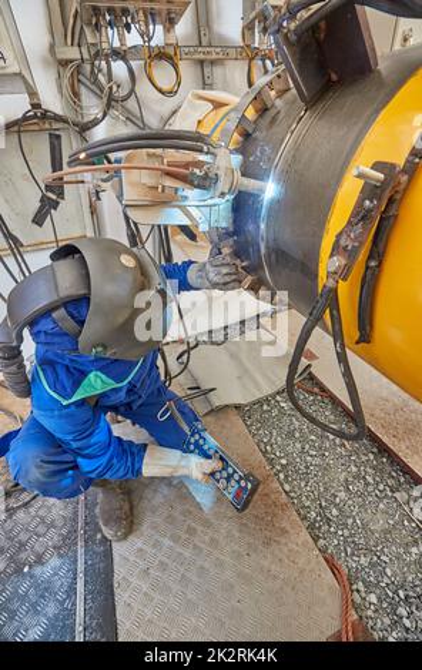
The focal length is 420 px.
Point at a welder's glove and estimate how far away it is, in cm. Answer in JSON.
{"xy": [177, 464], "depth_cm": 141.4}
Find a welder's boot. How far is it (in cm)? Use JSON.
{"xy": [114, 509], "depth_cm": 145.5}
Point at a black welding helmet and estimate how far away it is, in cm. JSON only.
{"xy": [119, 300], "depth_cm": 102.5}
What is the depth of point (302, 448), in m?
1.739
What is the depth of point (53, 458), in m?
1.312
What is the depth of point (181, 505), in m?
1.545
